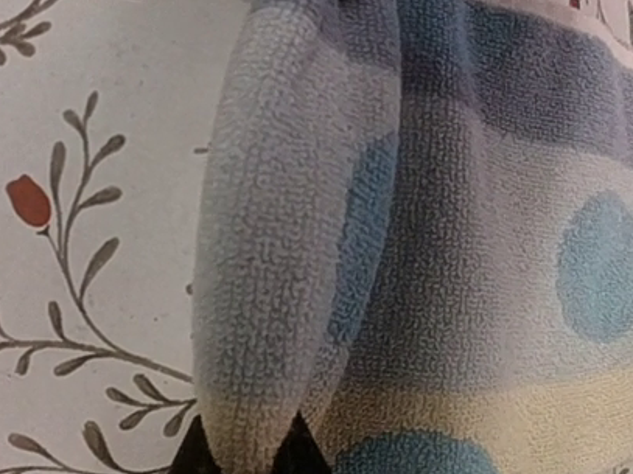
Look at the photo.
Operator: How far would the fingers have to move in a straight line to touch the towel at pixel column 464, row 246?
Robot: Around 6.3 cm.
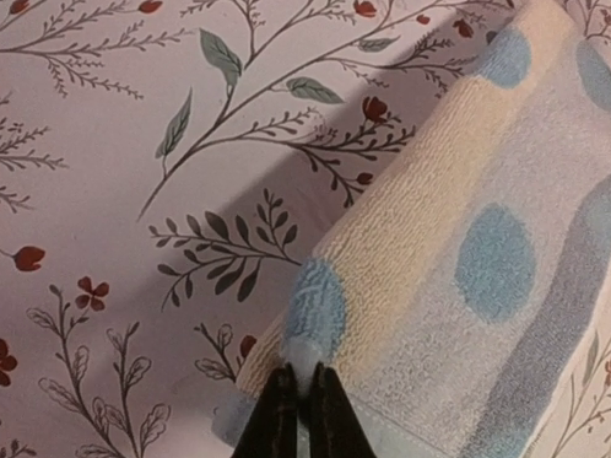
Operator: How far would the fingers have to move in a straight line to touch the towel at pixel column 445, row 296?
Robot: Around 6.6 cm.
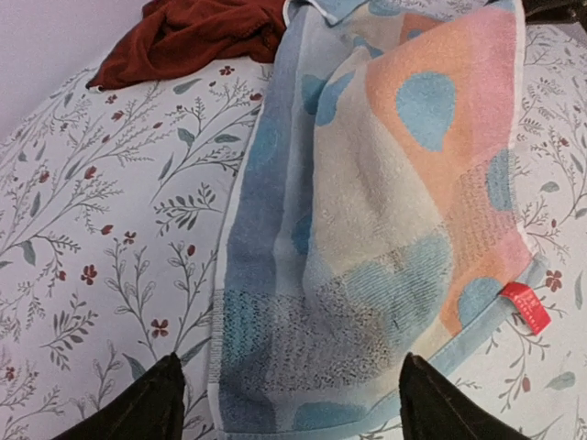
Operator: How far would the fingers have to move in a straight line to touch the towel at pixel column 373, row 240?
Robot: Around 7.7 cm.
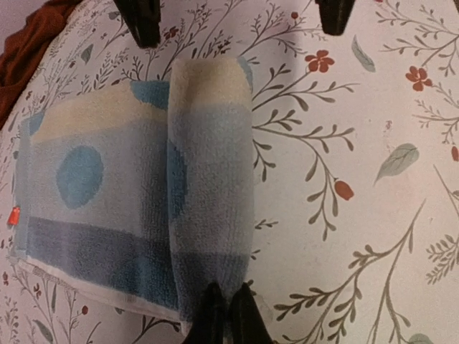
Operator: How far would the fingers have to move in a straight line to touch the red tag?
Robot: Around 21.7 cm.
